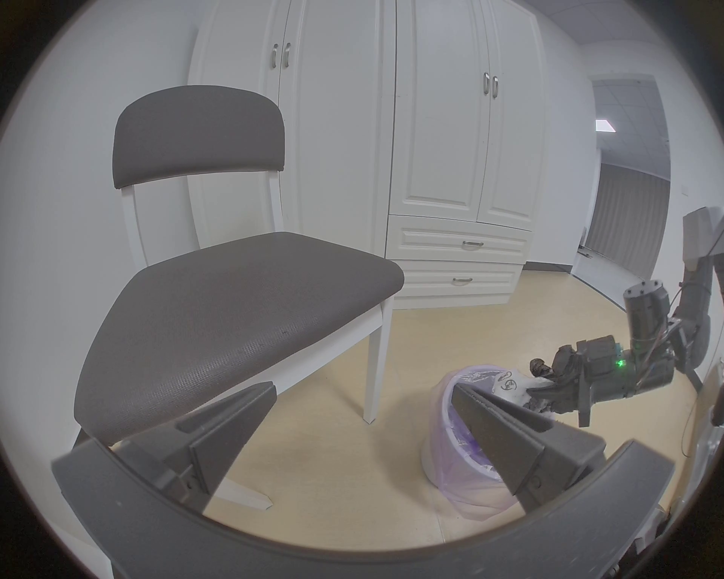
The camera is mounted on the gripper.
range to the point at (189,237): 30.9 in
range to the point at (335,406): 19.8 in
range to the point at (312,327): 6.3 in
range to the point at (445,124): 21.7 in
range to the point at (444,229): 29.5 in
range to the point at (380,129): 21.8 in
